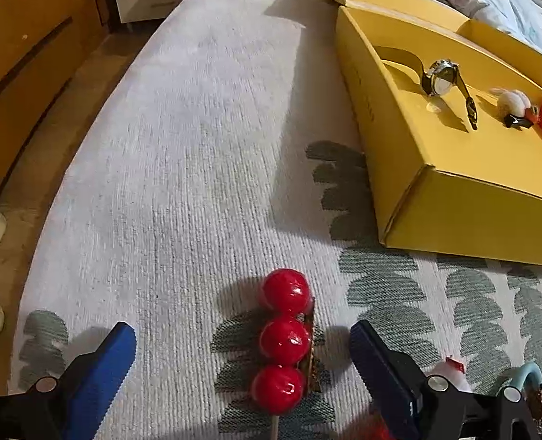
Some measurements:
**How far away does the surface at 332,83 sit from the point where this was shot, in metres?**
About 0.213 m.

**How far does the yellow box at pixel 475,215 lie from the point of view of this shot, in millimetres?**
About 111 mm.

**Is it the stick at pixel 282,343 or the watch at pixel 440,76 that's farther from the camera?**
The watch.

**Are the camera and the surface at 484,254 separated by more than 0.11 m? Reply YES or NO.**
YES.

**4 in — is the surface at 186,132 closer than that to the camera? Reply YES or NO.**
NO.

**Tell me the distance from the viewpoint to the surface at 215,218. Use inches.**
About 5.6 in.

